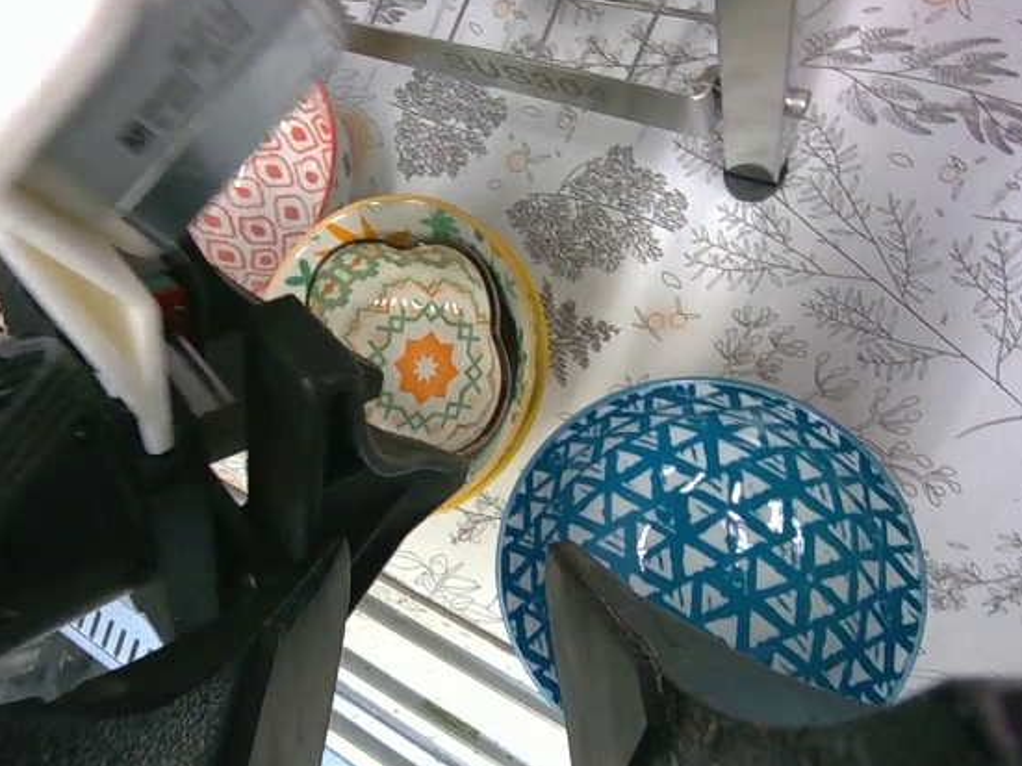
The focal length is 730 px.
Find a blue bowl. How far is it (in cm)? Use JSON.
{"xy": [735, 507], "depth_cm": 24.4}
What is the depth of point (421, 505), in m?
0.198
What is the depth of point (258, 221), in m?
0.364
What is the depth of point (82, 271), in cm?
9.8
